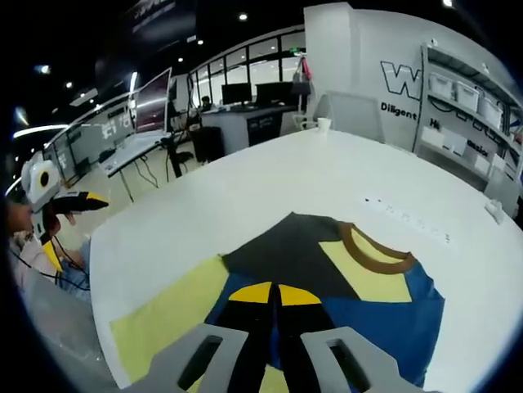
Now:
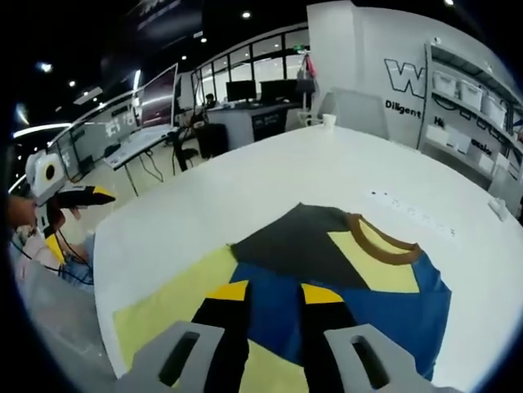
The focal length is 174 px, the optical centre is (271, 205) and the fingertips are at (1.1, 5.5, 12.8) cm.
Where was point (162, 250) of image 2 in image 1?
[156, 259]
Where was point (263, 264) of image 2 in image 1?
[256, 275]
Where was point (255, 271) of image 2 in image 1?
[247, 282]
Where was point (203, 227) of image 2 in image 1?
[196, 236]
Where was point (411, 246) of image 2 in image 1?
[404, 255]
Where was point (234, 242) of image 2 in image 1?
[225, 253]
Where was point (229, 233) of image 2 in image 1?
[222, 242]
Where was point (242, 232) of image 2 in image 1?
[234, 241]
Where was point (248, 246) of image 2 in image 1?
[242, 253]
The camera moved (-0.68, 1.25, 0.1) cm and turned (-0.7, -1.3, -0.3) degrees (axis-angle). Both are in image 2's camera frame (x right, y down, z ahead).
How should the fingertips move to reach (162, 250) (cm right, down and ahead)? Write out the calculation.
Same point in image 1: (156, 259)
Lens distortion: too large to triangulate
Depth by eye ≈ 24.9 cm
Right of the camera ≈ -18.8 cm
Down from the camera ≈ 7.9 cm
Offset = (right, down, depth) - fingertips = (-18.8, 7.9, 24.9) - (1.1, 5.5, 12.8) = (-19.9, 2.4, 12.1) cm
Between the fingers? no
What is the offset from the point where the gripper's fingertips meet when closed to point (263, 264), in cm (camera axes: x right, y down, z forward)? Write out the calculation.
Same point in image 1: (256, 275)
Lens distortion: small
Without the rotation = (256, 275) rotated by (0.7, 1.3, 0.3) degrees = (260, 272)
Parallax in y = 272 - 264 = 8 px, too small to triangulate
Depth by eye ≈ 22.1 cm
Right of the camera ≈ -1.0 cm
Down from the camera ≈ 7.9 cm
Offset = (right, down, depth) - fingertips = (-1.0, 7.9, 22.1) - (1.1, 5.5, 12.8) = (-2.1, 2.4, 9.3) cm
Between the fingers? no
